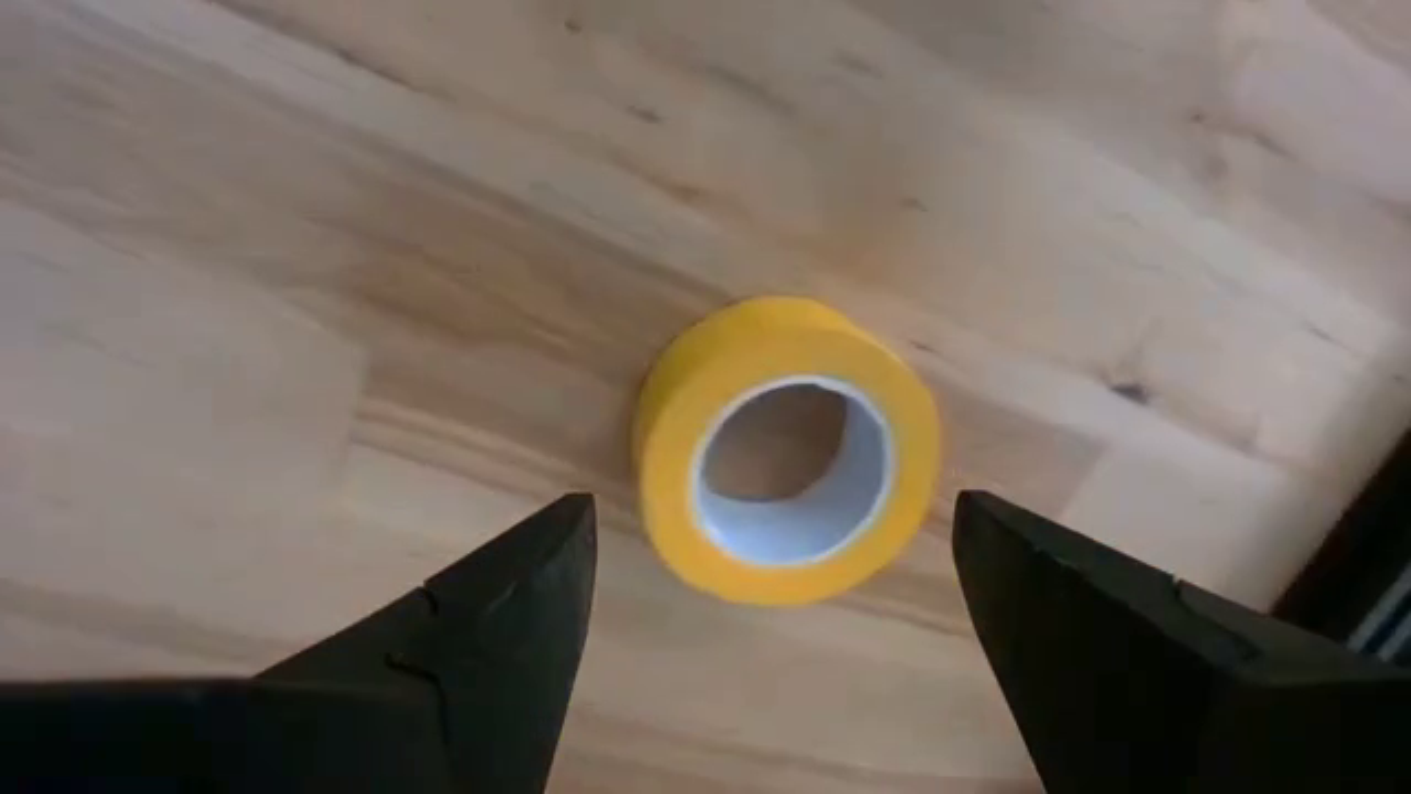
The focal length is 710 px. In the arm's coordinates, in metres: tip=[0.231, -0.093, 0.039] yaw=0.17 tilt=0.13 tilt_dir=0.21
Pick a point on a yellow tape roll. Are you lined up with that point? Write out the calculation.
Yellow tape roll: pixel (766, 552)
Spot straight below the gripper: (738, 397)
Offset right in the picture ≈ 0.003 m
Offset up in the picture ≈ -0.026 m
Picture right, in the arm's axes = (cos(yaw), sin(yaw)) = (cos(0.17), sin(0.17)) = (0.986, 0.169)
Picture up, in the arm's axes = (-sin(yaw), cos(yaw)) = (-0.169, 0.986)
Move = offset right · picture right + offset up · picture up = 0.003 · (0.986, 0.169) + (-0.026) · (-0.169, 0.986) = (0.007, -0.025) m
Goal = tip + move = (0.231, -0.093) + (0.007, -0.025) = (0.238, -0.118) m
Length of the move = √(0.007² + (-0.025)²) = 0.026 m
Lined up (within 0.02 m)? 0.026 ≥ 0.02, so no
